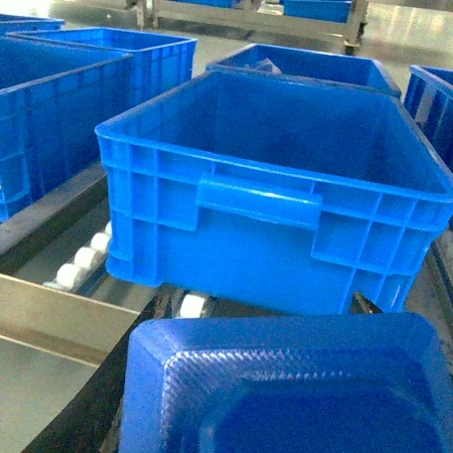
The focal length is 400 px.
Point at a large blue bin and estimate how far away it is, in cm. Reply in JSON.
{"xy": [363, 73], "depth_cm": 104.9}
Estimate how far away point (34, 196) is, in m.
0.542
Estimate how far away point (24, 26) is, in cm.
108.6
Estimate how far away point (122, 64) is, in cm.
73.6
